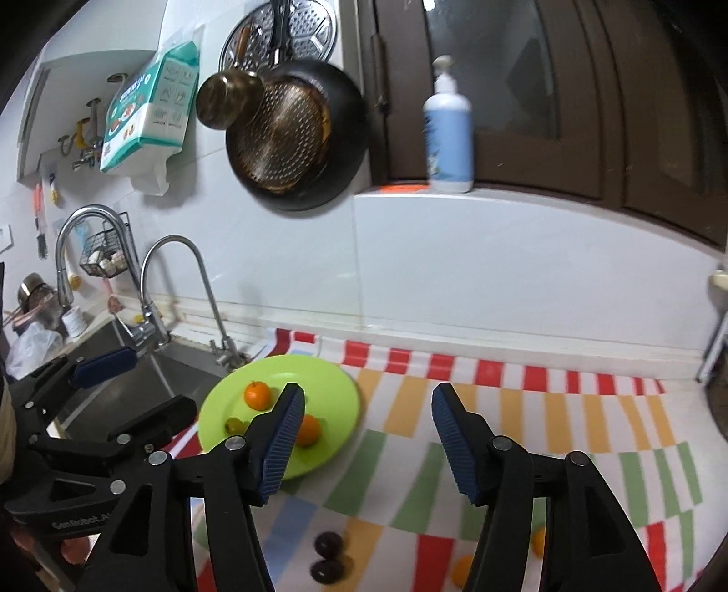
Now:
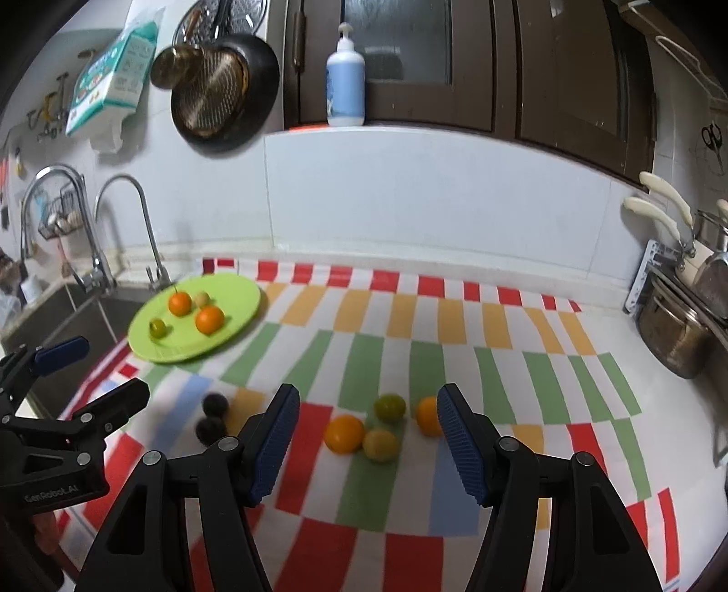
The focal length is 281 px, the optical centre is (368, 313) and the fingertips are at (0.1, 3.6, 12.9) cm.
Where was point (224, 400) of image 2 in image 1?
[341, 539]
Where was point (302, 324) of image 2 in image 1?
[410, 435]
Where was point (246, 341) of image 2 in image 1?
[348, 456]
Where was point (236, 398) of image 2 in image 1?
[349, 531]
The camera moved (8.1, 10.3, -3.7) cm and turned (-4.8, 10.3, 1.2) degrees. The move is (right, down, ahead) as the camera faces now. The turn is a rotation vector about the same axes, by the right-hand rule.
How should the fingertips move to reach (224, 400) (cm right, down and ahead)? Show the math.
Match in image 1: (341, 539)
Lens distortion: too large to triangulate
Depth by eye ≈ 23.5 cm
Right of the camera ≈ -13.7 cm
Down from the camera ≈ 8.3 cm
From the fingertips = (right, down, depth) - fingertips = (-13.7, 8.3, 23.5) - (0.1, 3.6, 12.9) = (-13.8, 4.7, 10.6) cm
Between the fingers? no
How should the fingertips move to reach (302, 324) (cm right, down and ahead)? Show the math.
Match in image 1: (410, 435)
Lens distortion: too large to triangulate
Depth by eye ≈ 36.3 cm
Right of the camera = (x - centre x) × depth / focal length = (302 - 368) × 36.3 / 281 = -8.5 cm
Down from the camera = (y - centre y) × depth / focal length = (324 - 313) × 36.3 / 281 = 1.4 cm
From the fingertips = (right, down, depth) - fingertips = (-8.5, 1.4, 36.3) - (0.1, 3.6, 12.9) = (-8.6, -2.2, 23.4) cm
Between the fingers? no
